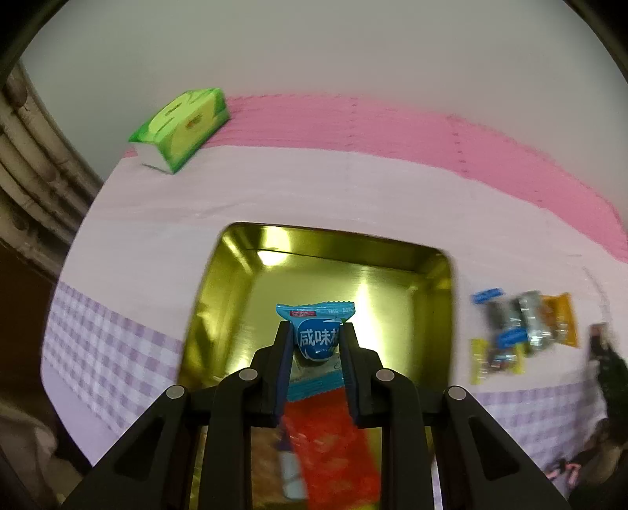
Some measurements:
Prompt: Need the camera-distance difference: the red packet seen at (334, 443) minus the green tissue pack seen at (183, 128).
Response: -117 mm.

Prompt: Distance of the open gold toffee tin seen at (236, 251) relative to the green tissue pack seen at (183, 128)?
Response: 206 mm.

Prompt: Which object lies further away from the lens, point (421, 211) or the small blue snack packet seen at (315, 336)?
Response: Point (421, 211).

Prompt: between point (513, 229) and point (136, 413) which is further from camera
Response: Point (513, 229).

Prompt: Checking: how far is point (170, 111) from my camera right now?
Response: 244 mm.

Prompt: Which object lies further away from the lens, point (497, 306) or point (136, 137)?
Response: Point (136, 137).

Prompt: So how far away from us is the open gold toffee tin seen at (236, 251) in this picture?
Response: 194 mm.

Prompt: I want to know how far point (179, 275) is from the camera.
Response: 209 mm.

